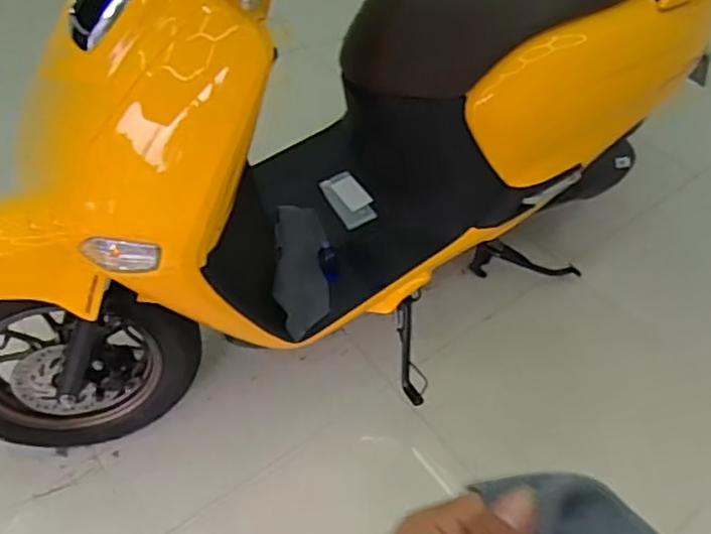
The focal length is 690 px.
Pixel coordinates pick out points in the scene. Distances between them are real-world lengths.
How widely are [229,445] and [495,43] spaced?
0.964 metres

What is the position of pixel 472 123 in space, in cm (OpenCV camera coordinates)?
(21.4, -26.2, 125.1)

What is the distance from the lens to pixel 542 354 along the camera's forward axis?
1617 millimetres

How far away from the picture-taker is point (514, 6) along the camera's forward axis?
1.172m

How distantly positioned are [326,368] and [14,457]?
25.76 inches

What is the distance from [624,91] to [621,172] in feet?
1.138

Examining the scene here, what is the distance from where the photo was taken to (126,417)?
1.329 metres

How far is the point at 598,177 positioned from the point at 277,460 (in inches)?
37.25

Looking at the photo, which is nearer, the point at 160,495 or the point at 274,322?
the point at 274,322

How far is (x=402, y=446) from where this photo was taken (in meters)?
1.473

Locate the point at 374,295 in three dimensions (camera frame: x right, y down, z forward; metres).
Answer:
(0.036, 0.055, 1.321)

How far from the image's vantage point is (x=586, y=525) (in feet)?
0.999

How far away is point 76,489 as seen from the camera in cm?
136.4

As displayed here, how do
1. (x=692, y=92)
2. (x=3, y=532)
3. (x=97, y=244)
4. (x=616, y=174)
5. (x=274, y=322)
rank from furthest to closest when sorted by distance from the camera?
1. (x=692, y=92)
2. (x=616, y=174)
3. (x=3, y=532)
4. (x=274, y=322)
5. (x=97, y=244)

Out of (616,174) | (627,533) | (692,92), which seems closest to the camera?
(627,533)

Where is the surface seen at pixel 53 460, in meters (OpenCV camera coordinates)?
(-0.602, 0.387, 1.369)

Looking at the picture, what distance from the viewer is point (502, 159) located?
1291mm

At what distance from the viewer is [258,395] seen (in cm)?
150.5

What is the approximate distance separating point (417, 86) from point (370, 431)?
0.751m

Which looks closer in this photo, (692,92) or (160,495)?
(160,495)

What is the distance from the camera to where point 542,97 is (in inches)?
49.18

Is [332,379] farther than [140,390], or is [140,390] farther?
[332,379]

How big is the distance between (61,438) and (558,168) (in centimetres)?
110.3
